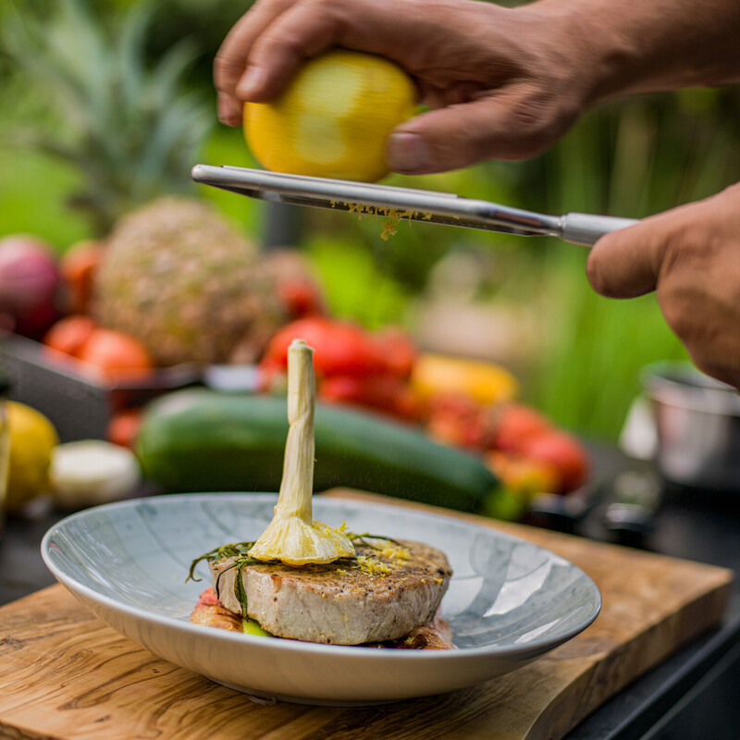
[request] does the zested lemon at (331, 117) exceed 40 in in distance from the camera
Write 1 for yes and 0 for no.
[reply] 0
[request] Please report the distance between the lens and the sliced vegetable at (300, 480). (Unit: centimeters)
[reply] ~54.7 cm
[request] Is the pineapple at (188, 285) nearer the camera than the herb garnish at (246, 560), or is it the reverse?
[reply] The herb garnish
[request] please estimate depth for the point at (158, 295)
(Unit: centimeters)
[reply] ~102.8 cm
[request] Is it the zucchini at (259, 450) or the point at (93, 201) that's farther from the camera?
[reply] The point at (93, 201)
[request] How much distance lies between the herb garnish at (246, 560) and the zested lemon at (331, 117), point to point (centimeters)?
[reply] ~18.4 cm
